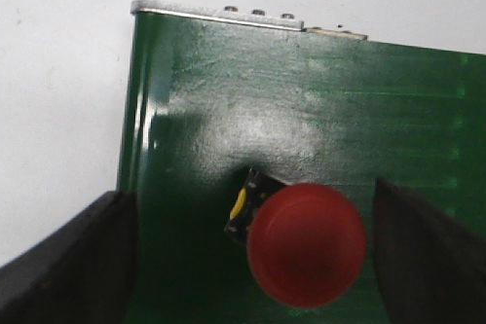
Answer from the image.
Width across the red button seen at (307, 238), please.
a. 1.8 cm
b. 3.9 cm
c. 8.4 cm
b
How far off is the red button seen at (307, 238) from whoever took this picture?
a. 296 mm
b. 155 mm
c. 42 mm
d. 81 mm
b
